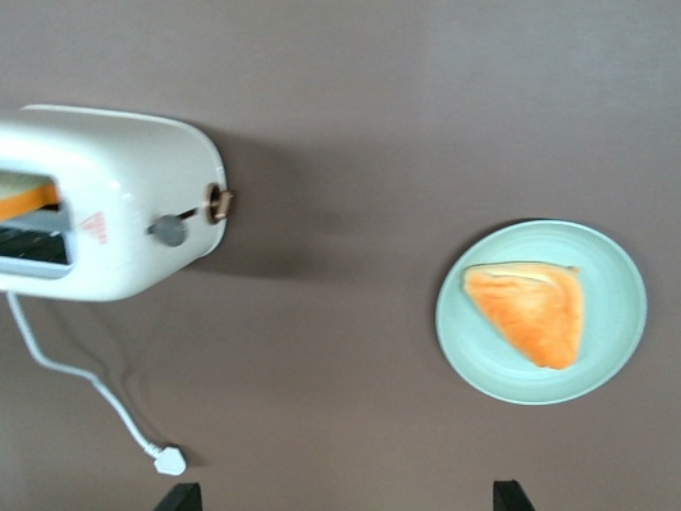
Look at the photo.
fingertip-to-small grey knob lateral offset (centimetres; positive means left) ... 15
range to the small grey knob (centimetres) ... 36
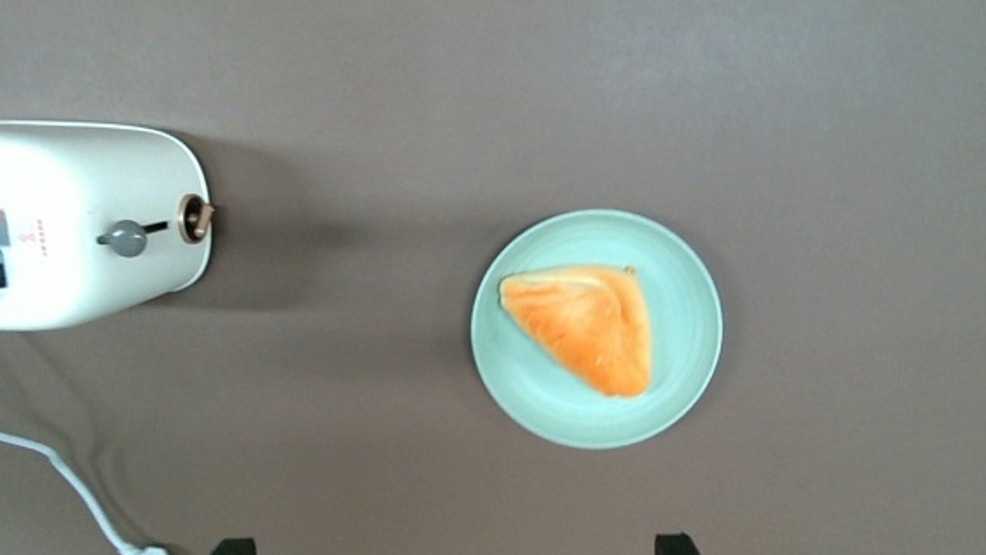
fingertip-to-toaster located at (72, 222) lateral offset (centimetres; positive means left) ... 26
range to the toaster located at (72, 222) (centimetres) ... 41
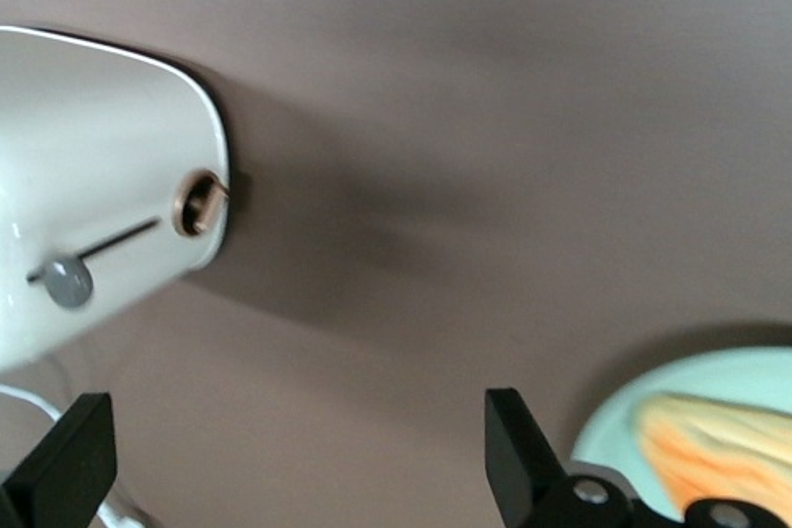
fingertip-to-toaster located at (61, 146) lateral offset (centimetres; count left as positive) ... 12
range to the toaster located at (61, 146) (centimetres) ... 28
